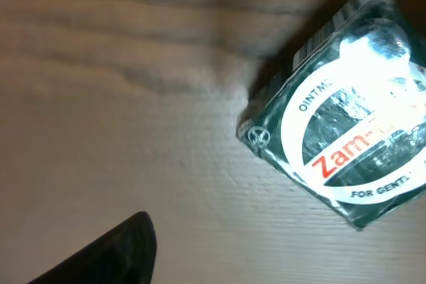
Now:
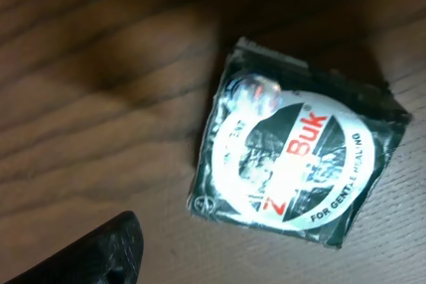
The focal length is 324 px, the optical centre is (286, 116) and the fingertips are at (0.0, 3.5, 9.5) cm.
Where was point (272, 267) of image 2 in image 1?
[269, 216]
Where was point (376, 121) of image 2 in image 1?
out of view
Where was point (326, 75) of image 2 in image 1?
out of view
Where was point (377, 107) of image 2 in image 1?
out of view
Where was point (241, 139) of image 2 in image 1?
[332, 90]
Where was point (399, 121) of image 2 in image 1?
out of view
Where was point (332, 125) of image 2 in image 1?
out of view
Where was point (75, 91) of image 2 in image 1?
out of view
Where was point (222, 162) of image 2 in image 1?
[300, 103]
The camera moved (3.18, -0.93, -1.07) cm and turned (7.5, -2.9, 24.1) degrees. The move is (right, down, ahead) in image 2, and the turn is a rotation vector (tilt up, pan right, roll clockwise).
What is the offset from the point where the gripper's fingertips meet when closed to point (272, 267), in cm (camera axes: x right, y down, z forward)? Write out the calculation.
Match in image 1: (269, 216)
Lens distortion: small
Without the rotation = (269, 216) rotated by (-7.5, 2.9, -24.1) degrees = (338, 258)
Shift in x = 338 - 272 = 66 px
Pixels from centre = 338 - 286 = 52 px
Depth = (focal length * move right - pixels from centre * move ahead) / shift = (324 * 3.18 - 52 * (-1.07)) / 66 = (1030.32 - (-55.64)) / 66 = 1085.96 / 66 = 16.5 cm
Right of the camera = (x - centre x) * depth / focal length = (272 - 286) * 16.5 / 324 = -0.7 cm
Down from the camera = (y - centre y) * depth / focal length = (267 - 116) * 16.5 / 324 = 7.7 cm
From the fingertips = (right, down, depth) - fingertips = (-0.7, 7.7, 16.5) - (0.0, 3.5, 9.5) = (-0.7, 4.2, 7.0) cm
Would the fingertips close on that exact spot? no
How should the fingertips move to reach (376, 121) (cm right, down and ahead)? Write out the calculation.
Match in image 1: out of view, so can't triangulate
Estimated depth: about 10.4 cm
Right of the camera = (x - centre x) * depth / focal length = (376 - 286) * 10.4 / 324 = 2.9 cm
Down from the camera = (y - centre y) * depth / focal length = (121 - 116) * 10.4 / 324 = 0.2 cm
From the fingertips = (right, down, depth) - fingertips = (2.9, 0.2, 10.4) - (0.0, 3.5, 9.5) = (2.9, -3.3, 0.9) cm
Would the fingertips close on that exact spot? no
